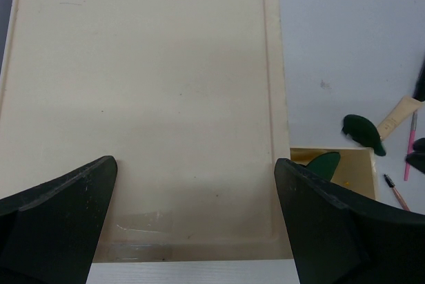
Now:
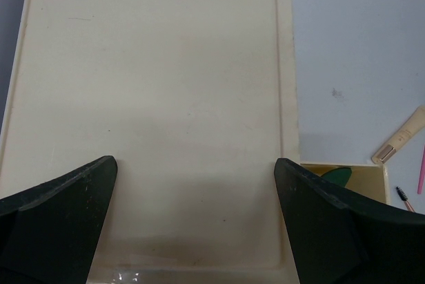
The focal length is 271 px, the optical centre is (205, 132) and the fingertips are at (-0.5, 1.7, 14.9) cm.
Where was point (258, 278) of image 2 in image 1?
[251, 249]
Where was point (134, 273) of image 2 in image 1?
[130, 248]
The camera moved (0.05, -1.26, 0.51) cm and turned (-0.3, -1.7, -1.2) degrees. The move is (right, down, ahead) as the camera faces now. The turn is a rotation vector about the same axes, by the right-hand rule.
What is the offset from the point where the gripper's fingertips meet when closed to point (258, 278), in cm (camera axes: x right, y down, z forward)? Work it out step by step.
Same point in image 1: (251, 249)
Lens distortion: small
Corrected for the turn = (251, 249) rotated by (0.3, 1.7, 1.2) degrees = (257, 249)
Disparity in y = 249 - 278 = -29 px
Pixels from centre = 249 - 132 = 117 px
Depth = (focal length * move down - pixels from centre * move ahead) / disparity = (271 * (-1.26) - 117 * 0.51) / (-29) = (-341.46 - 59.67) / (-29) = -401.13 / (-29) = 13.8 cm
Right of the camera = (x - centre x) * depth / focal length = (258 - 205) * 13.8 / 271 = 2.7 cm
Down from the camera = (y - centre y) * depth / focal length = (278 - 132) * 13.8 / 271 = 7.4 cm
From the fingertips = (right, down, depth) - fingertips = (2.7, 7.4, 13.8) - (-0.5, 1.7, 14.9) = (3.2, 5.7, -1.1) cm
If I closed now, would that point be between the fingertips? no
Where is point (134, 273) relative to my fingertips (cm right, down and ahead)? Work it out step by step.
Same point in image 1: (130, 248)
Lens distortion: small
Corrected for the turn = (130, 248) rotated by (0.3, 1.7, 1.2) degrees = (136, 244)
Disparity in y = 244 - 273 = -29 px
Pixels from centre = 244 - 132 = 112 px
Depth = (focal length * move down - pixels from centre * move ahead) / disparity = (271 * (-1.26) - 112 * 0.51) / (-29) = (-341.46 - 57.12) / (-29) = -398.58 / (-29) = 13.7 cm
Right of the camera: about -3.6 cm
Down from the camera: about 7.3 cm
From the fingertips = (right, down, depth) - fingertips = (-3.6, 7.3, 13.7) - (-0.5, 1.7, 14.9) = (-3.1, 5.6, -1.2) cm
If I closed now, would that point be between the fingertips? no
